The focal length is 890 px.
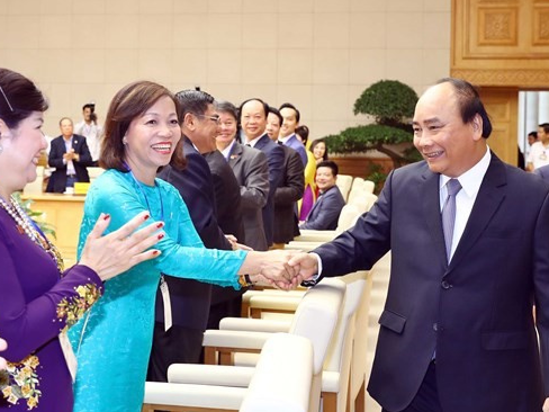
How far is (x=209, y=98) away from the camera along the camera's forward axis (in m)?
4.04

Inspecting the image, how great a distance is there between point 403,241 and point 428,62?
12071 millimetres

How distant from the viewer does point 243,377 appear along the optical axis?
3060mm

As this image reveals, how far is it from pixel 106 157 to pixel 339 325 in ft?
2.94

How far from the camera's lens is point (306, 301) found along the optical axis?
2.24 meters

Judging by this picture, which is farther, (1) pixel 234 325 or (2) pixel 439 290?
(1) pixel 234 325

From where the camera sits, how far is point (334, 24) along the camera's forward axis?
47.2 ft

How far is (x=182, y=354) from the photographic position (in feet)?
11.6

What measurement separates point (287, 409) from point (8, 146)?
1064mm

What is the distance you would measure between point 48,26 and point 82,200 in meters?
6.33

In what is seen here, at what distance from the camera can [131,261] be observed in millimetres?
2120

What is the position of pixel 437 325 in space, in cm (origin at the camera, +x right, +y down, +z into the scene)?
(45, 33, 244)

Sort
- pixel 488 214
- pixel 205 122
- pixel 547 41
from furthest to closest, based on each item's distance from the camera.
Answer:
pixel 547 41 → pixel 205 122 → pixel 488 214

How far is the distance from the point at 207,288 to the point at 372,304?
4.52 metres

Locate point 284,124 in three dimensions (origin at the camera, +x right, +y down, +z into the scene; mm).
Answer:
(94, -798, 8668)

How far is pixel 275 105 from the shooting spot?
48.6 feet

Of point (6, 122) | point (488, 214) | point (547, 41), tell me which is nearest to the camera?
point (6, 122)

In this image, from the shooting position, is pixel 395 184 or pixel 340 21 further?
pixel 340 21

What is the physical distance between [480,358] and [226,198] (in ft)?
6.83

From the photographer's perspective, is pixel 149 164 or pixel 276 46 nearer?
pixel 149 164

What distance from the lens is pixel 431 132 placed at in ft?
8.32

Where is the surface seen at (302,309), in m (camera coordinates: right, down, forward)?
(0.07, 0.25, 2.19)

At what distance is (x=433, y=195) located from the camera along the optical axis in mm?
2551
